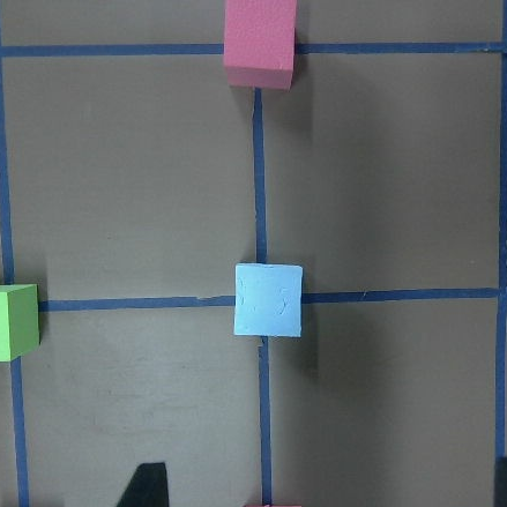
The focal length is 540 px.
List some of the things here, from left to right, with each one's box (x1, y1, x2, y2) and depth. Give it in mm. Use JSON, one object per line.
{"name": "pink cube", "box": [223, 0, 297, 90], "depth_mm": 455}
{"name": "light blue cube", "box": [234, 263, 303, 337], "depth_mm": 464}

